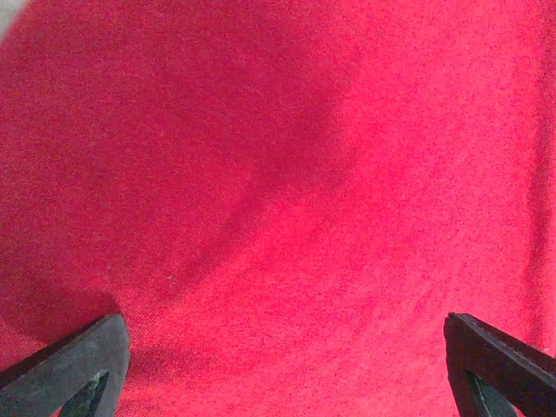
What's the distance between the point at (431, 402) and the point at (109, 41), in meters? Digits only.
0.225

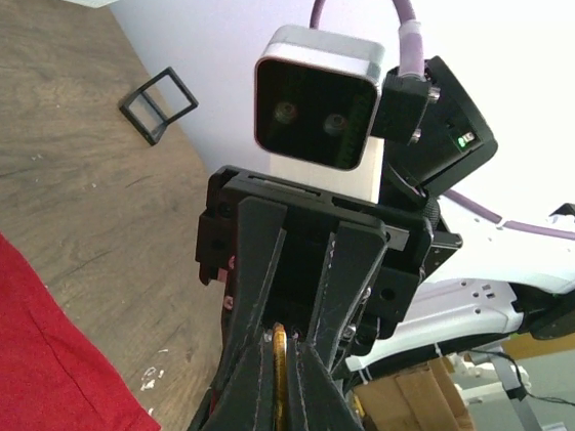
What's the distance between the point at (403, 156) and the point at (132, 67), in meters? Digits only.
0.566

